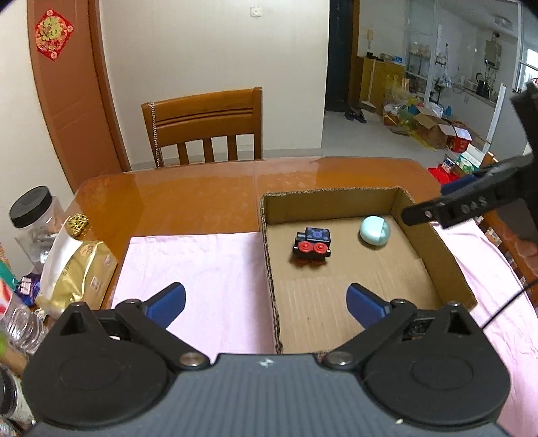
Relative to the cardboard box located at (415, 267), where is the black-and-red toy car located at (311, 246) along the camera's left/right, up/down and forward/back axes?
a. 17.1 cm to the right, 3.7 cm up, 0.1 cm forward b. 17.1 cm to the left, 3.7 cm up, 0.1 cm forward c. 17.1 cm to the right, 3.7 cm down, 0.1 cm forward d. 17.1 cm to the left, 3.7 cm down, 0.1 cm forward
b
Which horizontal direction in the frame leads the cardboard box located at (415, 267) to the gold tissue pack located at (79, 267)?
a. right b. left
b
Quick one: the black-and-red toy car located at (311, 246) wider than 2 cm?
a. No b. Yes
b
